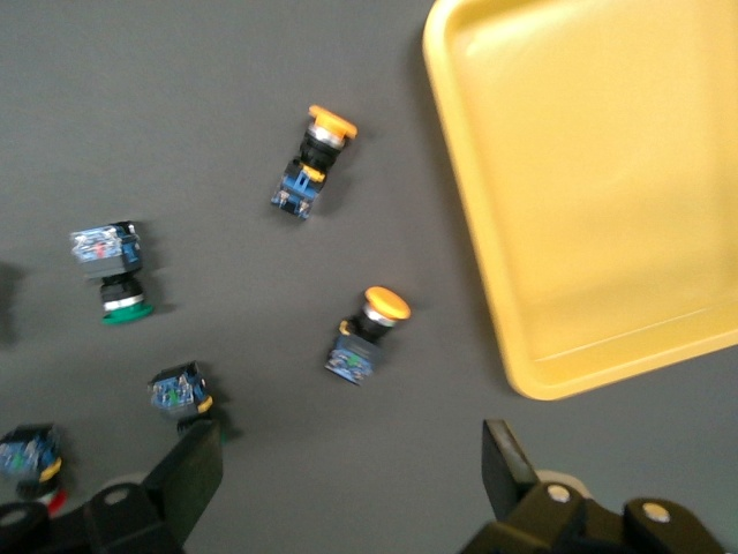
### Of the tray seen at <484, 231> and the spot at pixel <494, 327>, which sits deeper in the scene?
The spot at pixel <494, 327>.

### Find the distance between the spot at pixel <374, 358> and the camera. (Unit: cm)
Approx. 35.8 cm.

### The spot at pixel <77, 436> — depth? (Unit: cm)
Approx. 39.7 cm.

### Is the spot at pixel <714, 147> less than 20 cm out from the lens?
No.

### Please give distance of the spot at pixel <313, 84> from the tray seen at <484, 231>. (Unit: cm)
Approx. 16.9 cm.

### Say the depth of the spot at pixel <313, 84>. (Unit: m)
Approx. 0.331 m.

